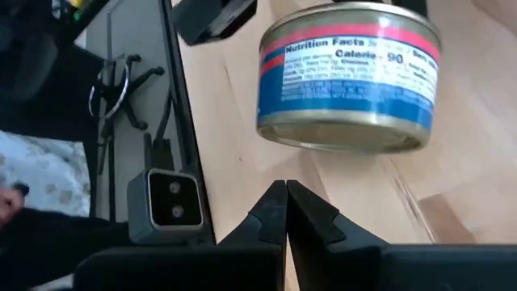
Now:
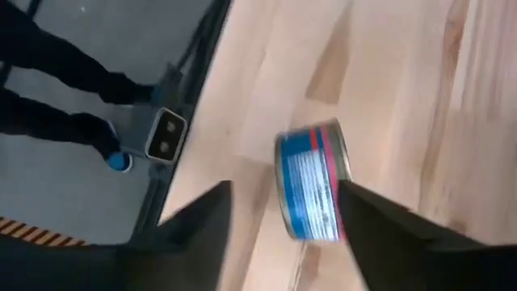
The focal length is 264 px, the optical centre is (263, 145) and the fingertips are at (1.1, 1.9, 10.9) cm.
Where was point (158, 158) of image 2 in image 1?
[176, 225]
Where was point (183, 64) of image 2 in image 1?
[164, 130]
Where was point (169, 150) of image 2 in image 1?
[185, 213]
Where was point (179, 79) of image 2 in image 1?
[167, 145]
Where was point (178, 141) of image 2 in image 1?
[198, 200]
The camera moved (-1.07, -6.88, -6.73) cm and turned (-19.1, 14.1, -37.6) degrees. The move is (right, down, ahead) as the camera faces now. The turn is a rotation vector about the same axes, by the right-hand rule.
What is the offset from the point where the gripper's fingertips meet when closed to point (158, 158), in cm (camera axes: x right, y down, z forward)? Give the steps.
Match in image 1: (176, 225)
Lens distortion: small
Corrected for the turn = (176, 225) rotated by (19.1, -14.1, 37.6) degrees = (94, 44)
Parallax in y = 44 - 158 = -114 px
Pixels from centre = 44 - 145 = -101 px
Depth = (focal length × move down - pixels from centre × move ahead) / parallax = (264 × (-6.88) - (-101) × (-6.73)) / (-114) = (-1816.32 - 679.73) / (-114) = -2496.05 / (-114) = 21.9 cm
Right of the camera = (x - centre x) × depth / focal length = (158 - 263) × 21.9 / 264 = -8.7 cm
Down from the camera = (y - centre y) × depth / focal length = (158 - 145) × 21.9 / 264 = 1.1 cm
From the fingertips = (right, down, depth) - fingertips = (-8.7, 1.1, 21.9) - (1.1, 1.9, 10.9) = (-9.8, -0.8, 11.0) cm
Is that point where the fingertips would close? no
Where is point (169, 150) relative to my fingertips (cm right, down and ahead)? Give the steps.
Match in image 1: (185, 213)
Lens distortion: small
Corrected for the turn = (185, 213) rotated by (19.1, -14.1, 37.6) degrees = (111, 40)
Parallax in y = 40 - 150 = -110 px
Pixels from centre = 40 - 145 = -105 px
Depth = (focal length × move down - pixels from centre × move ahead) / parallax = (264 × (-6.88) - (-105) × (-6.73)) / (-110) = (-1816.32 - 706.65) / (-110) = -2522.97 / (-110) = 22.9 cm
Right of the camera = (x - centre x) × depth / focal length = (169 - 263) × 22.9 / 264 = -8.2 cm
Down from the camera = (y - centre y) × depth / focal length = (150 - 145) × 22.9 / 264 = 0.4 cm
From the fingertips = (right, down, depth) - fingertips = (-8.2, 0.4, 22.9) - (1.1, 1.9, 10.9) = (-9.3, -1.5, 12.0) cm
Is that point where the fingertips would close? no
